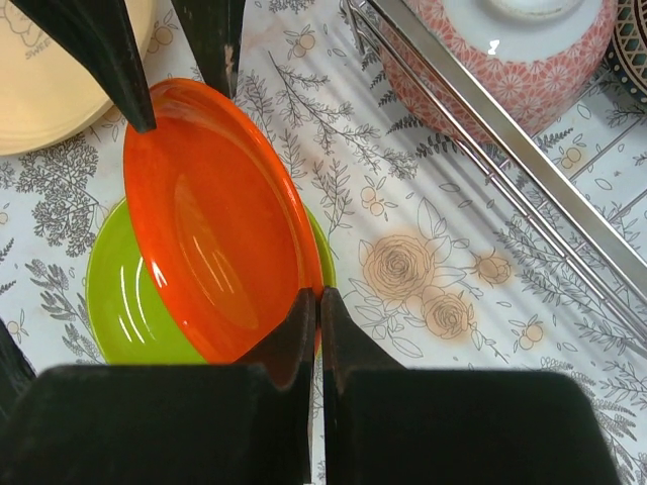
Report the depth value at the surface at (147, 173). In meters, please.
0.197 meters.
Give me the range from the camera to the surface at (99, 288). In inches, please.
9.4 inches.
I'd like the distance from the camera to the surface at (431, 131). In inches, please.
9.6 inches.
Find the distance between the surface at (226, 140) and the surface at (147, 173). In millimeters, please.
58 millimeters.
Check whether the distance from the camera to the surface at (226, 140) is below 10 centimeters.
No.
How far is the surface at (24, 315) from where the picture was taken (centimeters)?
25.9 centimeters.
